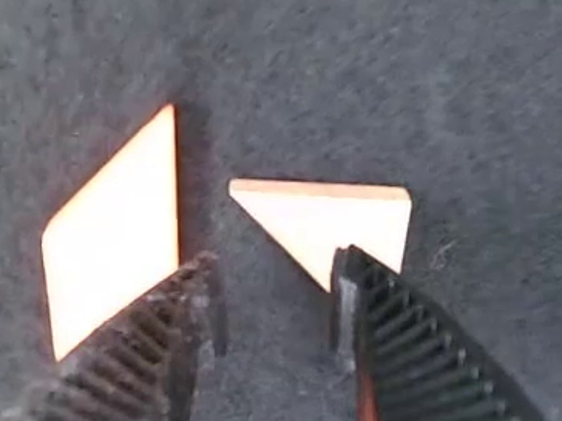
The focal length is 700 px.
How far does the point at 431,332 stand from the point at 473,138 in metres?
0.047

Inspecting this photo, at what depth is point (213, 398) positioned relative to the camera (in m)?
0.160

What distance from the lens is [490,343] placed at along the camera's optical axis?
160 mm

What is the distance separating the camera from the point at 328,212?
14.0 centimetres

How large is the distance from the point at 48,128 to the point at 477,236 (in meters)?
0.089

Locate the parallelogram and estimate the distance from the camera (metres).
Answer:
(111,235), 0.134 metres

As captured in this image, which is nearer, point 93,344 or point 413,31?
point 93,344

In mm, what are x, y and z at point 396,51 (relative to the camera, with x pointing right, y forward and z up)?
(22, 131, 30)

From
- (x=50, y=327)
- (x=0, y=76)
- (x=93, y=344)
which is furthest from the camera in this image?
(x=50, y=327)

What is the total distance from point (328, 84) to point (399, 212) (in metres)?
0.030

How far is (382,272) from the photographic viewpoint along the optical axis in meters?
0.124

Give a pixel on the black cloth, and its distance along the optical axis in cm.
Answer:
(538, 10), 13.0 cm

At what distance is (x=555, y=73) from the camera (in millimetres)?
135

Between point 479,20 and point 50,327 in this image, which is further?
point 50,327

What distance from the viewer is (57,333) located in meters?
0.143

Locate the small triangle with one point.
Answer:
[328, 222]

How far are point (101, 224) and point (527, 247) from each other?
0.289ft

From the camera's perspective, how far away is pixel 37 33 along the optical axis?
125 millimetres

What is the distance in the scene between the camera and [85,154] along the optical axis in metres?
0.135

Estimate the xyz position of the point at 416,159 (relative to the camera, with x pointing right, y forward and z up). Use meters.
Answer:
(0.027, 0.140, 0.010)
